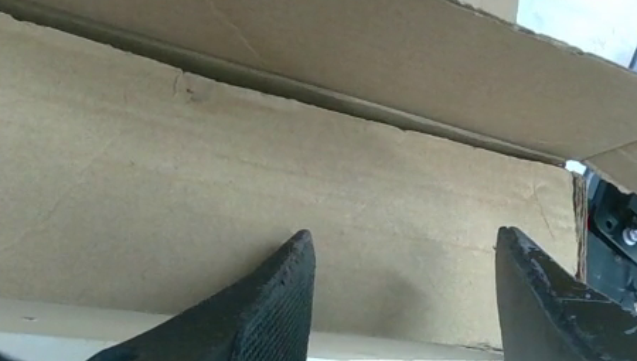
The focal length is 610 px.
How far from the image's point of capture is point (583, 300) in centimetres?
9.3

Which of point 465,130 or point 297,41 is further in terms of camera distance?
point 465,130

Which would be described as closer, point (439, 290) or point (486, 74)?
point (486, 74)

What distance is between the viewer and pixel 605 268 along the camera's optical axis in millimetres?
430

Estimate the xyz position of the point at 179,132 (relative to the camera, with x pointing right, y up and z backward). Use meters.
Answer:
(-0.032, 0.011, -0.149)

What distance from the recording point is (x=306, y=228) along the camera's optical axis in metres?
0.157

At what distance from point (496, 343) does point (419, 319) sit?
26 mm

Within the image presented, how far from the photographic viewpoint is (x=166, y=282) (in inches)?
5.55

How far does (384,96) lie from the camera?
0.161 m

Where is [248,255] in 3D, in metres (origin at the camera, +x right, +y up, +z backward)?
(-0.016, -0.018, -0.150)

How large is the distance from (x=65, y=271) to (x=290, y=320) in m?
0.051

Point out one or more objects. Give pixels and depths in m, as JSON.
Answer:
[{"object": "cardboard panel", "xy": [152, 136], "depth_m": 0.146}]

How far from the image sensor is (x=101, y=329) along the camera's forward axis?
0.145 meters

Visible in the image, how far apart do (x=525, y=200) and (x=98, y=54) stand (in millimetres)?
126

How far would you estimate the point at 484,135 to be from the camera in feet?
0.576

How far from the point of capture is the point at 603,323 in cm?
8.3

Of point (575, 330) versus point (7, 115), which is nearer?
point (575, 330)

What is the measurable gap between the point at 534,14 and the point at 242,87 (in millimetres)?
403
